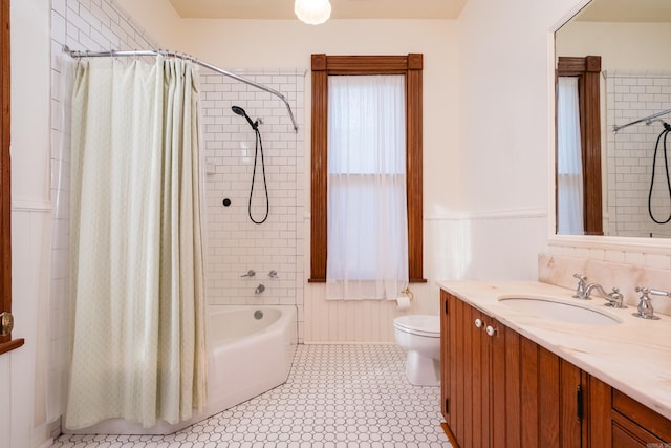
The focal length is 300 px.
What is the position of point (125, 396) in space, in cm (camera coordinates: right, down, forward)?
(-105, 86, 149)

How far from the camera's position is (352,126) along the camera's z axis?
2.66 metres

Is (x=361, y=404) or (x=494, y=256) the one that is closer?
(x=361, y=404)

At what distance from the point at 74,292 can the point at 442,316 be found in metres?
1.87

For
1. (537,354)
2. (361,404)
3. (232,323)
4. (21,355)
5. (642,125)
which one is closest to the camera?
(537,354)

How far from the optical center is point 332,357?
95.2 inches

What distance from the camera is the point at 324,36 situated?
269 centimetres

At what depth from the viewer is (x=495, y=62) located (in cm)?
206

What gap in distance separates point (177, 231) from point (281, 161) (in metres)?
1.37

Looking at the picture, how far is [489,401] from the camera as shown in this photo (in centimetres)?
106

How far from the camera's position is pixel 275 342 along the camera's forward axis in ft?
6.48

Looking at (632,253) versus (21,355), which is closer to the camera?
(632,253)

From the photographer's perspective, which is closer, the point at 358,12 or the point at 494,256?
the point at 494,256

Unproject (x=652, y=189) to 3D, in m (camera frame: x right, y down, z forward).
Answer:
(1.15, -0.13, 1.08)

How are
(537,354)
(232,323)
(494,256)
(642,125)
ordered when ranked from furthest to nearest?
1. (232,323)
2. (494,256)
3. (642,125)
4. (537,354)

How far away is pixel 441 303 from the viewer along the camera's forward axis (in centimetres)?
151

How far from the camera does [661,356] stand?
641 mm

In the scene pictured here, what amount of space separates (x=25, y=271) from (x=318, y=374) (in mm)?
1742

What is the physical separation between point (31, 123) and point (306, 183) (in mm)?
1752

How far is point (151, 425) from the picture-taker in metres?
1.43

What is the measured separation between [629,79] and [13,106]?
256 cm

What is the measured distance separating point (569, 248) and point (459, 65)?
198cm

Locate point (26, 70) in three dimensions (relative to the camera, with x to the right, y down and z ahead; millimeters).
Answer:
(-1405, -697, 1350)
